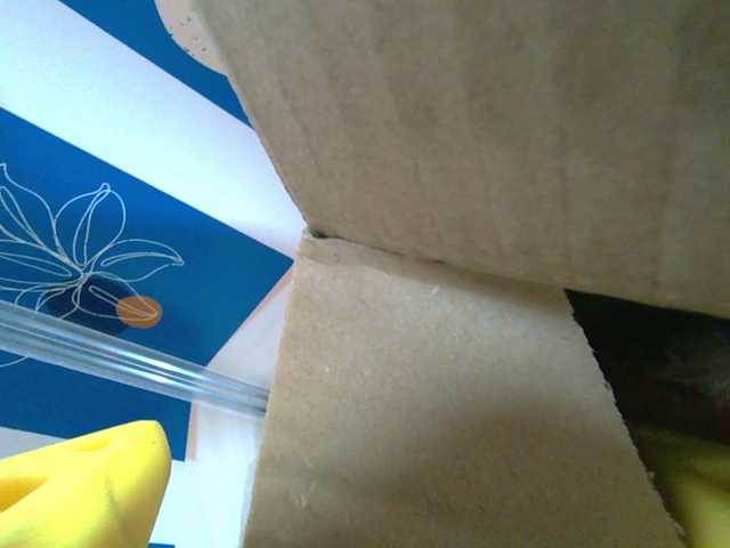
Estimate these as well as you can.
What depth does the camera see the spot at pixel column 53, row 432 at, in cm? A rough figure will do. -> Approximately 54 cm.
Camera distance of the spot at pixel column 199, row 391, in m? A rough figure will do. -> Approximately 0.71 m.
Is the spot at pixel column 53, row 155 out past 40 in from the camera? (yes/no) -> No.
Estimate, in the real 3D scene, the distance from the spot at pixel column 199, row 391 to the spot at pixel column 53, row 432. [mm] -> Approximately 205 mm.
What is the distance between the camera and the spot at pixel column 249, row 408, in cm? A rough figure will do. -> Approximately 75 cm.
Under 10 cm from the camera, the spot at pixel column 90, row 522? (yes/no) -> Yes.
